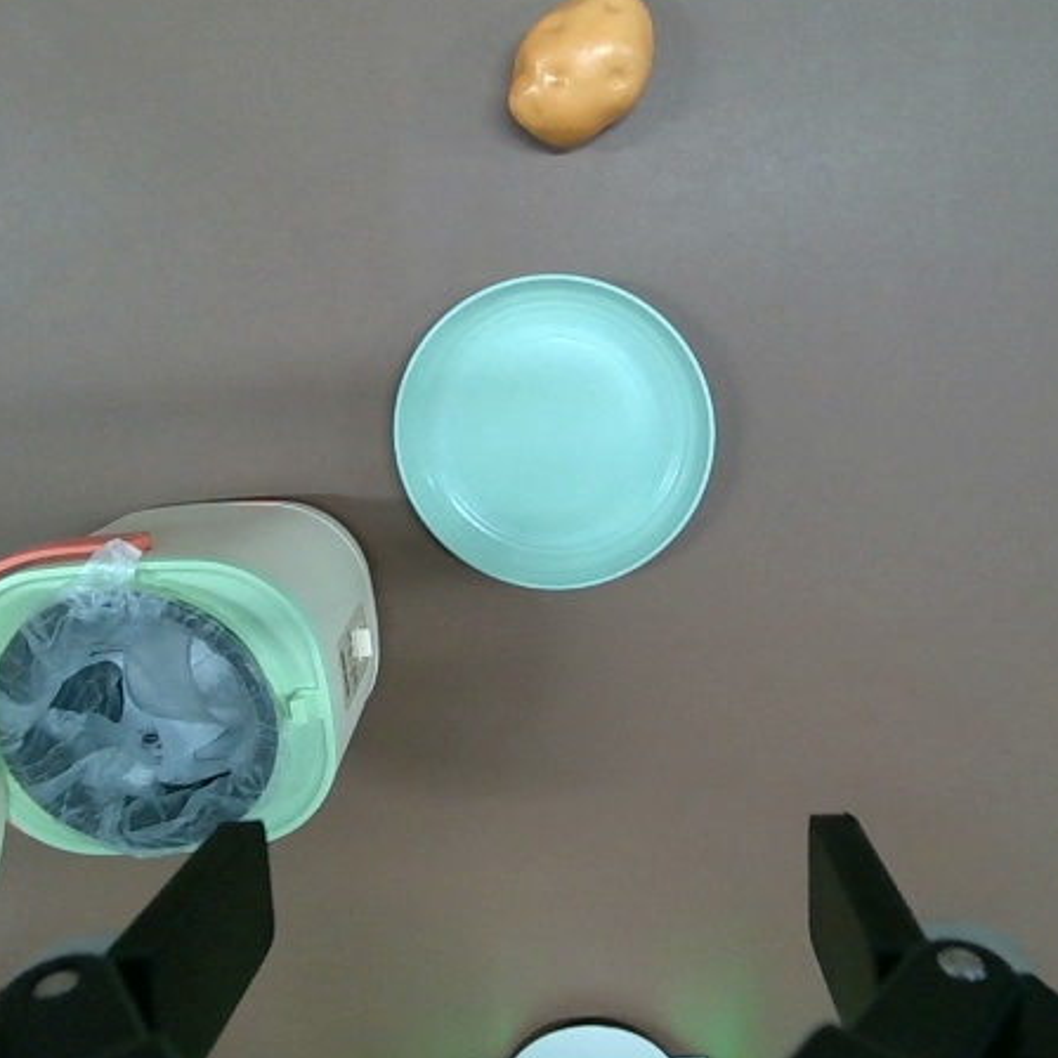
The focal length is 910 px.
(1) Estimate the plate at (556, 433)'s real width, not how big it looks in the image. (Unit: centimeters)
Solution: 20.0 cm
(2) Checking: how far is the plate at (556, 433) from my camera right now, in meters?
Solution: 0.584 m
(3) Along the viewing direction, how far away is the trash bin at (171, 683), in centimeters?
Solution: 43.5 cm
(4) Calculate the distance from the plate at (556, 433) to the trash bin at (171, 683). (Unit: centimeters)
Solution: 26.6 cm
